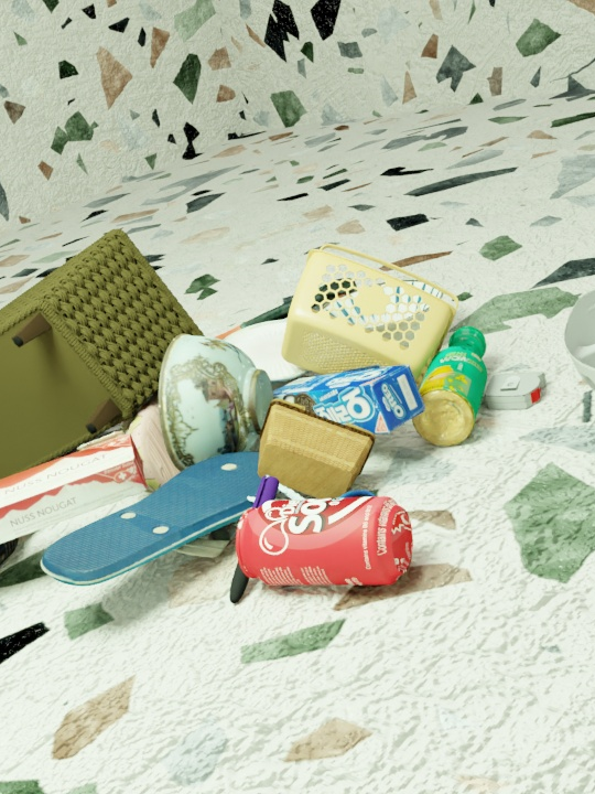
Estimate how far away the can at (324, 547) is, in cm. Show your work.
Edge pixels: (235, 542), (412, 540)
Real size ~ 15.4 cm
Size in pixels = sqrt((412 - 235)**2 + (542 - 540)**2) = 177 px
Focal length ~ 1010 px
Depth = focal length * real size / size in pixels = 1010 * 15.4 / 177 = 87.9 cm
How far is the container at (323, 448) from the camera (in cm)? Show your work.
Edge pixels: (261, 435), (360, 472)
Real size ~ 10.7 cm
Size in pixels = sqrt((360 - 261)**2 + (472 - 435)**2) = 106 px
Depth = focal length * real size / size in pixels = 1010 * 10.7 / 106 = 102.0 cm
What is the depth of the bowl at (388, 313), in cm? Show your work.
Edge pixels: (302, 319), (452, 319)
Real size ~ 20.1 cm
Size in pixels = 452 - 302 = 150 px
Depth = focal length * real size / size in pixels = 1010 * 20.1 / 150 = 135.3 cm
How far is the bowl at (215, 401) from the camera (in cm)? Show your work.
Edge pixels: (185, 333), (185, 468)
Real size ~ 15.0 cm
Size in pixels = 468 - 333 = 135 px
Depth = focal length * real size / size in pixels = 1010 * 15.0 / 135 = 112.2 cm
